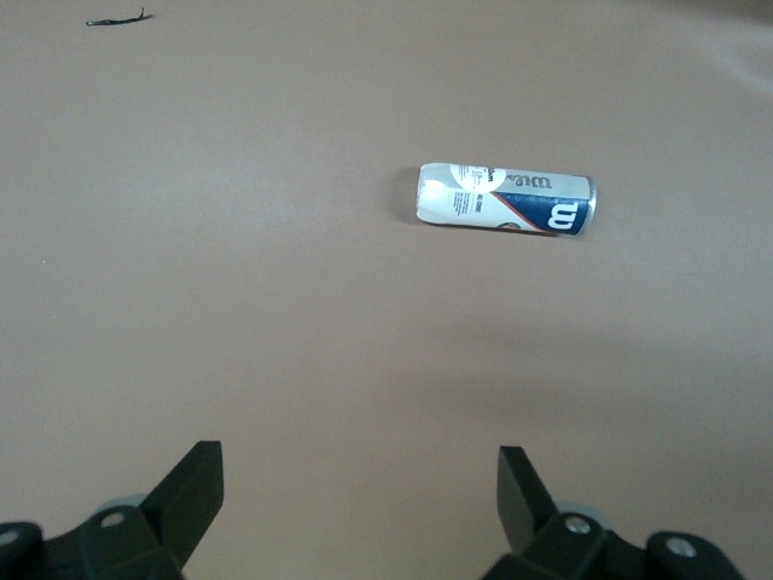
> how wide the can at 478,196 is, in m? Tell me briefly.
The can at 478,196 has a width of 0.073 m.
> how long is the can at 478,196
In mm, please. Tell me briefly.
The true length of the can at 478,196, not its pixel size, is 214 mm.
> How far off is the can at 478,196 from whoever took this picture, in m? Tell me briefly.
The can at 478,196 is at a depth of 0.564 m.
